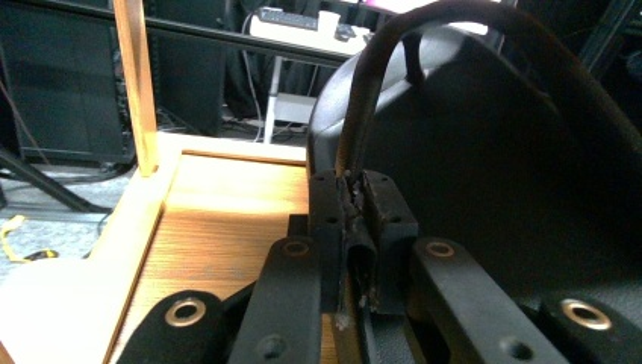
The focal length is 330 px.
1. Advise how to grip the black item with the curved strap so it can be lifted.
Grasp it by the strap.
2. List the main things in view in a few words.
Gripper, black bag-like item, wooden surface, table, keyboard, cup
3. Can you tell me whether the point at column 220, row 220 or the spot at column 17, row 47 is closer to the camera?
The point at column 220, row 220
4. How far from the camera would you say the spot at column 70, row 237 is?
111.3 centimetres
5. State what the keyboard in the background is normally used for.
It is used for typing and entering commands into a computer.
6. Which has more distance from the camera: the spot at column 588, row 64 or the spot at column 97, row 255?
The spot at column 588, row 64
